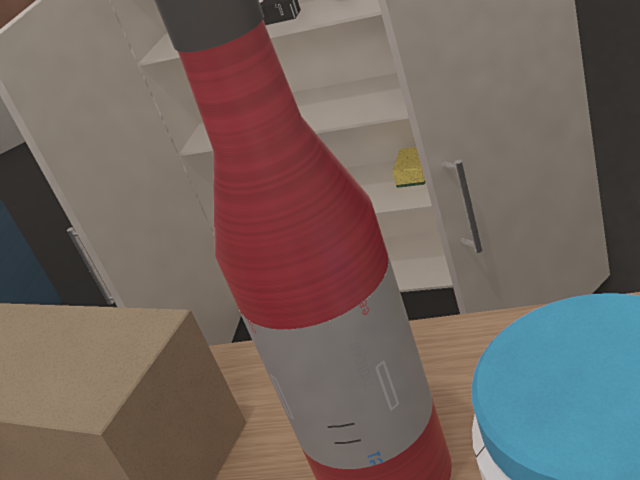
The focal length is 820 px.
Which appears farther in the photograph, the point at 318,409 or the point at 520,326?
the point at 318,409

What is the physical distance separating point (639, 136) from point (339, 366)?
1.85m

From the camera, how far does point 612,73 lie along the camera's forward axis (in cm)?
225.0

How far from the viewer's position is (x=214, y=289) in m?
1.72

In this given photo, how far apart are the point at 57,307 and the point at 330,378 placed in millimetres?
183

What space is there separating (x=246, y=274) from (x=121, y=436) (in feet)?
0.35

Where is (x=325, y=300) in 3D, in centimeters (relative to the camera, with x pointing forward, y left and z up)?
(27.9, -0.2, -2.1)

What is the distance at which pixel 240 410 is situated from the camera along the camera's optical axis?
43.1cm

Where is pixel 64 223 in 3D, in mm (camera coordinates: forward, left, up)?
(2498, 781, 50)

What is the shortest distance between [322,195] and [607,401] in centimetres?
10.9

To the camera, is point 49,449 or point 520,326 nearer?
point 520,326

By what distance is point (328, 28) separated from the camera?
163.0 cm

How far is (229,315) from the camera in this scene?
1.77 meters

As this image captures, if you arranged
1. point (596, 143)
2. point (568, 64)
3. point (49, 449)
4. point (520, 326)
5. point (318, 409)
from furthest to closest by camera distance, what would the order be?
1. point (596, 143)
2. point (568, 64)
3. point (49, 449)
4. point (318, 409)
5. point (520, 326)

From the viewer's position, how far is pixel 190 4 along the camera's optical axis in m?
0.24

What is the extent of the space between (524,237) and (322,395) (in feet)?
3.64

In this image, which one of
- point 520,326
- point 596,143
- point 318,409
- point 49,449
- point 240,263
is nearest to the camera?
point 520,326

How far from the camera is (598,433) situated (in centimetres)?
21.0

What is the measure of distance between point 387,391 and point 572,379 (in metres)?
0.09

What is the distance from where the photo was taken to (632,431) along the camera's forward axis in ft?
0.68

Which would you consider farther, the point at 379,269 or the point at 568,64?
the point at 568,64

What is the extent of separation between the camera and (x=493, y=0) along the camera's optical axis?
3.804ft

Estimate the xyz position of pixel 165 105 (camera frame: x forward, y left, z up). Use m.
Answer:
(1.617, 0.306, 0.266)
